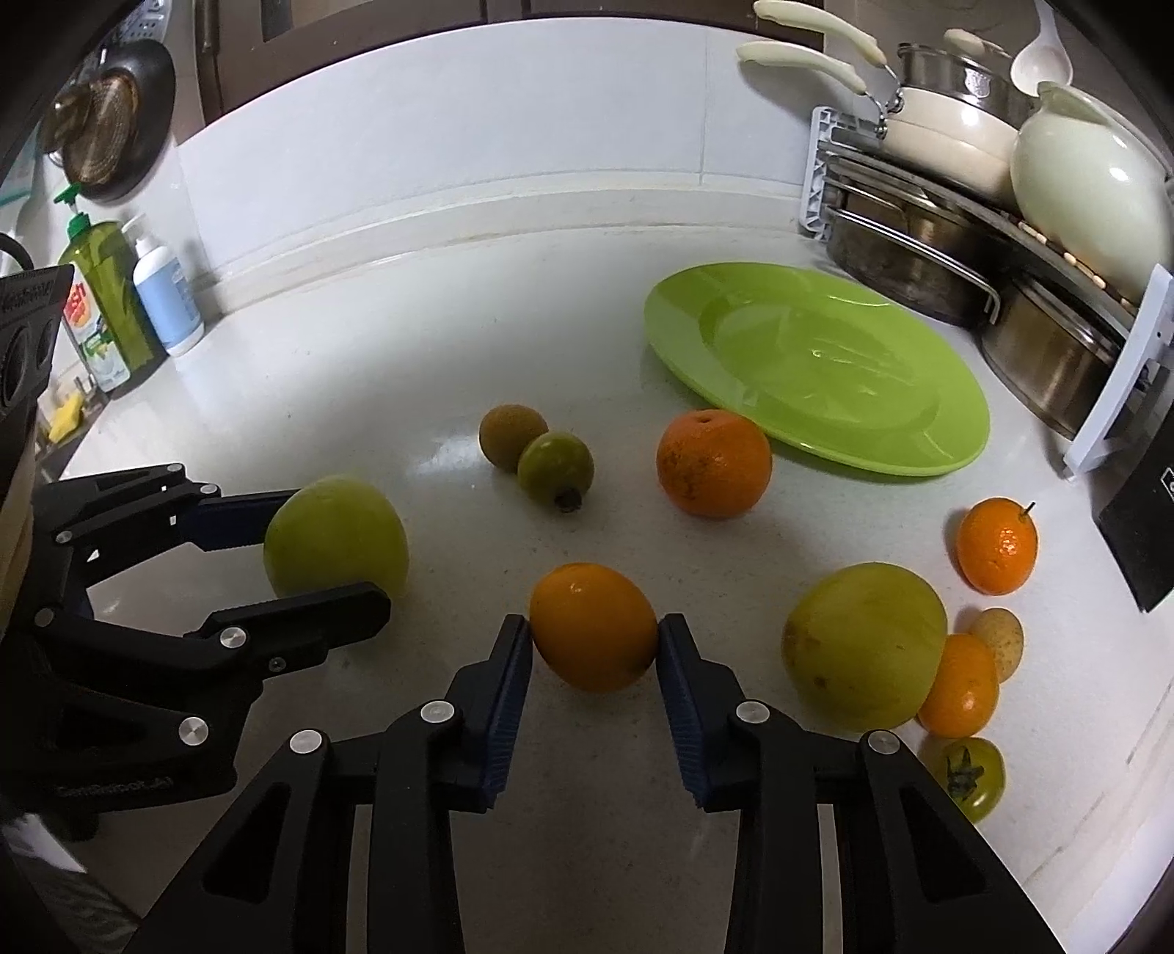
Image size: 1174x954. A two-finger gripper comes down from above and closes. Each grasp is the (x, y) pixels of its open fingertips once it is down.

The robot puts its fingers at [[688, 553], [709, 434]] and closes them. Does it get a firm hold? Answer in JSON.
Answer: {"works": true}

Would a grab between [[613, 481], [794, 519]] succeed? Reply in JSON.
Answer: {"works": true}

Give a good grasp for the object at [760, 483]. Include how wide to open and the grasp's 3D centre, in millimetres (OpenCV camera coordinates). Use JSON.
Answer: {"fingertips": [[639, 450], [771, 537]], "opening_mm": 63, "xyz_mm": [41, -5, 167]}

